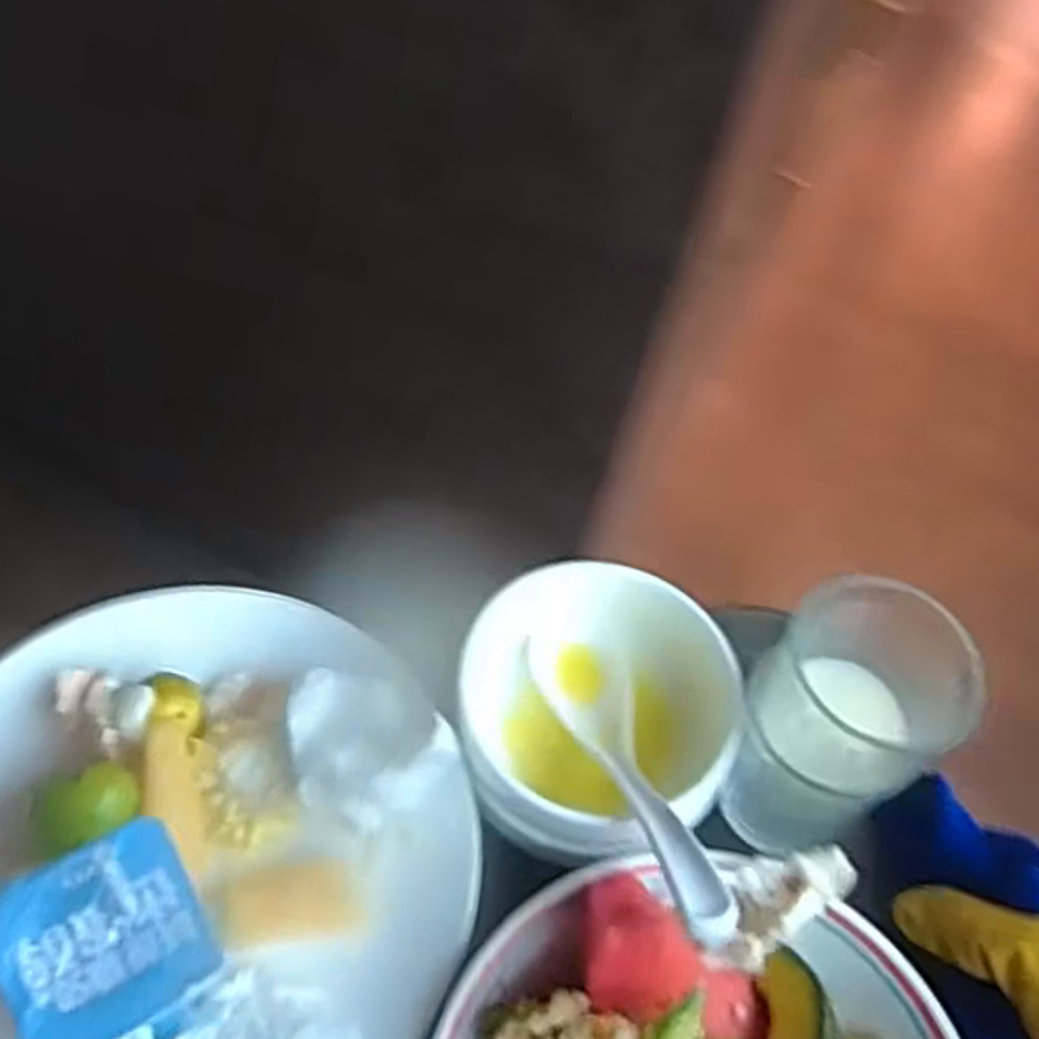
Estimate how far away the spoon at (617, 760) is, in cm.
41.8
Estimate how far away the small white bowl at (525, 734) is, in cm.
47.9
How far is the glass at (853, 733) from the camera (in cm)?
43.6
